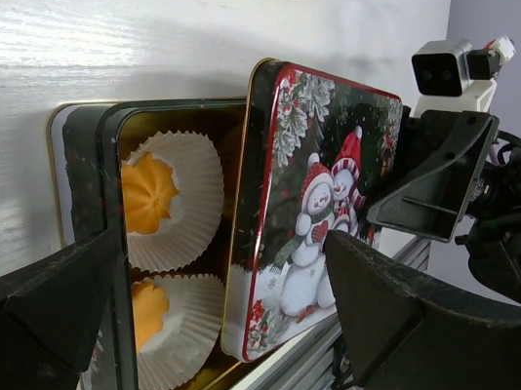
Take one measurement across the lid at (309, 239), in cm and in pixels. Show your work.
True size ≈ 15.9 cm
Endpoints: (299, 332), (328, 75)
Size in the image = √((328 − 299)² + (332 − 75)²) = 259 px
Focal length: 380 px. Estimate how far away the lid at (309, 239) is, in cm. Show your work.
Distance = focal length × true size / size in the image = 380 × 15.9 / 259 = 23.3 cm
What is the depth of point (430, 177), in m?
0.27
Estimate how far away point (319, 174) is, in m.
0.22
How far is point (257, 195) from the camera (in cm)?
18.9
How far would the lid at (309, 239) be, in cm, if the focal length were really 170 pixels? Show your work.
Distance = focal length × true size / size in the image = 170 × 15.9 / 259 = 10.4 cm
